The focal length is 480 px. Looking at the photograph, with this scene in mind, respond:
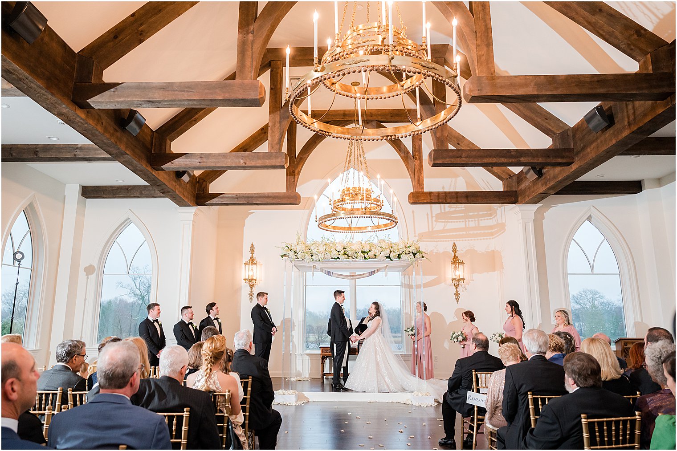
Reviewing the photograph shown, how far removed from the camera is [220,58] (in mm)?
6418

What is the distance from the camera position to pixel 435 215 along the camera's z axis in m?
10.2

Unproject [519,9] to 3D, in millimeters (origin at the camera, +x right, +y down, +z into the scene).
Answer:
(2029, -2419, 5359)

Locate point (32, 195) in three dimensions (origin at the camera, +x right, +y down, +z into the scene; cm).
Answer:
(-473, -47, 742)

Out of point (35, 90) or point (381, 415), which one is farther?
point (381, 415)

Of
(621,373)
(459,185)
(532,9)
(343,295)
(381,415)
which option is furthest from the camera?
(459,185)

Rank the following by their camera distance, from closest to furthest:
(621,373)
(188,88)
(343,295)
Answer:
1. (621,373)
2. (188,88)
3. (343,295)

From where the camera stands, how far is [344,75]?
3.12m

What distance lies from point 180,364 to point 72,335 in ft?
22.5

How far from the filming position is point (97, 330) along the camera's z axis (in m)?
8.73

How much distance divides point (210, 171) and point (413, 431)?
584 cm

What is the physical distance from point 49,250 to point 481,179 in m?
8.29

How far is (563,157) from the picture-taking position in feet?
21.0

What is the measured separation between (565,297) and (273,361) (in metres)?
5.76

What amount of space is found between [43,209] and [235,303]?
398cm

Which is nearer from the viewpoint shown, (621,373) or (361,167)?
(621,373)

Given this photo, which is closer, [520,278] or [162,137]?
[162,137]

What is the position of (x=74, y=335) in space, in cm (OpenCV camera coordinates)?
(-465, 193, 844)

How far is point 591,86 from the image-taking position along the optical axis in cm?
422

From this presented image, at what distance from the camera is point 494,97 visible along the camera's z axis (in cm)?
418

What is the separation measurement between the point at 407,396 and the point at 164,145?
5.12 meters

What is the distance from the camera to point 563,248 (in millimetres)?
8883

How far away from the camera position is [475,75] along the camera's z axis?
13.6 ft
